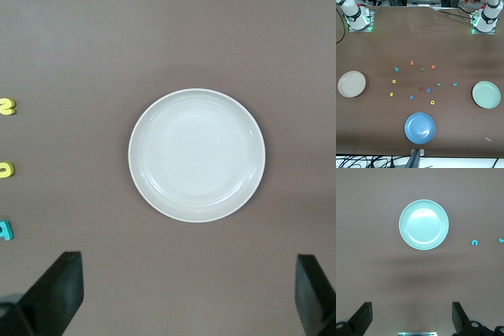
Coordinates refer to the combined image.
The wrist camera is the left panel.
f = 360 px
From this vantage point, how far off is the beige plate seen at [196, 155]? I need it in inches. 21.4 inches
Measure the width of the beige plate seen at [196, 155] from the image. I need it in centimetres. 20.0 centimetres
